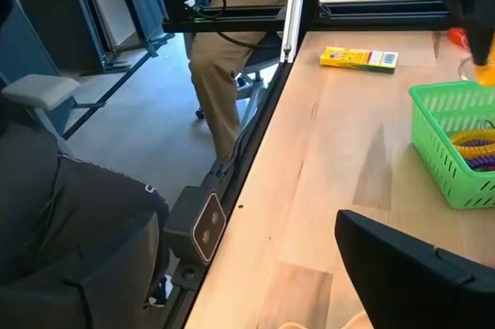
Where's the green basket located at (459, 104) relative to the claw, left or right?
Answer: Right, judging by the image.
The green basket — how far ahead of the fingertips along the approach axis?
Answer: About 19 cm along the axis.
